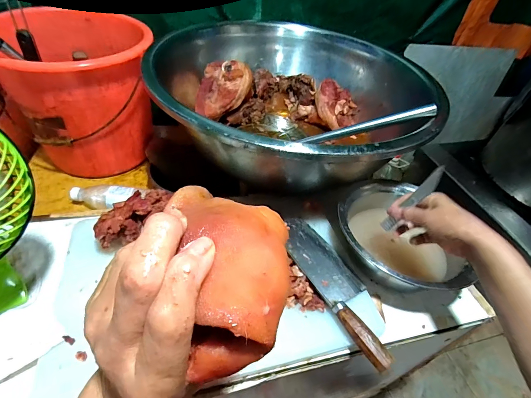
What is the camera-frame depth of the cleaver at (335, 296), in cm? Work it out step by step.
Edge pixels: (286, 219), (392, 361)
Real size across the line of sight ≈ 30.0 cm
Apparent size = sqrt((392 - 286)^2 + (361 - 219)^2) = 177 px
Focal length ≈ 290 px
Distance = focal length * real size / apparent size = 290 * 30.0 / 177 = 49.2 cm
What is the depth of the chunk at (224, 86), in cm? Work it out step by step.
Edge pixels: (218, 61), (218, 120)
Real size across the line of sight ≈ 15.3 cm
Apparent size = 120 - 61 = 59 px
Distance = focal length * real size / apparent size = 290 * 15.3 / 59 = 75.2 cm
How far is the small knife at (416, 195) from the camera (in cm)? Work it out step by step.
Edge pixels: (384, 230), (444, 169)
Real size across the line of sight ≈ 13.7 cm
Apparent size = sqrt((444 - 384)^2 + (230 - 169)^2) = 86 px
Distance = focal length * real size / apparent size = 290 * 13.7 / 86 = 46.2 cm
